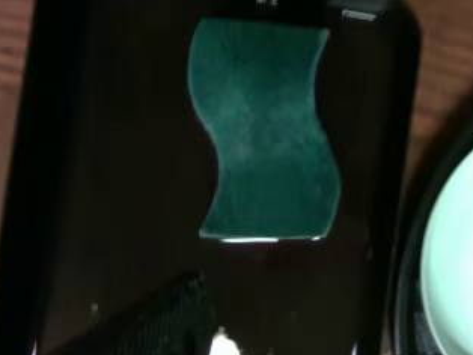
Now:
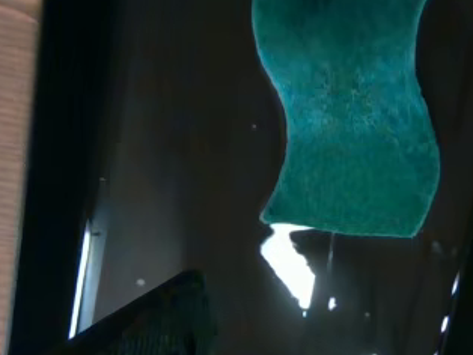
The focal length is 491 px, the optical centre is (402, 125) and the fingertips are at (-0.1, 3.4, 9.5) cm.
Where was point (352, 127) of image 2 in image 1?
[269, 155]
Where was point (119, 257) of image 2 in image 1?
[75, 285]
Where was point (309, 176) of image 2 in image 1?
[237, 196]
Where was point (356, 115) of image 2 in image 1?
[271, 145]
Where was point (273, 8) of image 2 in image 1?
[204, 70]
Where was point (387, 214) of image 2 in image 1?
[300, 220]
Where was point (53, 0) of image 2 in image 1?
[31, 75]
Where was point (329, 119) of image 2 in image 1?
[250, 150]
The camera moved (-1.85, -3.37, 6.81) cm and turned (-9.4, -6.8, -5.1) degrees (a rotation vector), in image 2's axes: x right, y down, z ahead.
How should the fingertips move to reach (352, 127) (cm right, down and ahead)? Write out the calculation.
Match in image 1: (269, 155)
Lens distortion: small
Without the rotation = (269, 155) rotated by (9.4, 6.8, 5.1) degrees = (331, 65)
Disparity in y = 65 - 127 = -62 px
Pixels from centre = 65 - 125 = -60 px
Depth = (focal length * move down - pixels from centre * move ahead) / disparity = (491 * (-3.37) - (-60) * 6.81) / (-62) = (-1654.67 - (-408.6)) / (-62) = -1246.07 / (-62) = 20.1 cm
Right of the camera = (x - centre x) * depth / focal length = (352 - 402) * 20.1 / 491 = -2.0 cm
Down from the camera = (y - centre y) * depth / focal length = (127 - 125) * 20.1 / 491 = 0.1 cm
From the fingertips = (right, down, depth) - fingertips = (-2.0, 0.1, 20.1) - (-0.1, 3.4, 9.5) = (-1.9, -3.3, 10.6) cm
Between the fingers? no
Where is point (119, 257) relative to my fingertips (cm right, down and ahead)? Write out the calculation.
Match in image 1: (75, 285)
Lens distortion: small
Without the rotation = (75, 285) rotated by (9.4, 6.8, 5.1) degrees = (154, 168)
Disparity in y = 168 - 257 = -89 px
Pixels from centre = 168 - 125 = 43 px
Depth = (focal length * move down - pixels from centre * move ahead) / disparity = (491 * (-3.37) - 43 * 6.81) / (-89) = (-1654.67 - 292.83) / (-89) = -1947.5 / (-89) = 21.9 cm
Right of the camera = (x - centre x) * depth / focal length = (119 - 402) * 21.9 / 491 = -12.6 cm
Down from the camera = (y - centre y) * depth / focal length = (257 - 125) * 21.9 / 491 = 5.9 cm
From the fingertips = (right, down, depth) - fingertips = (-12.6, 5.9, 21.9) - (-0.1, 3.4, 9.5) = (-12.5, 2.5, 12.4) cm
Between the fingers? no
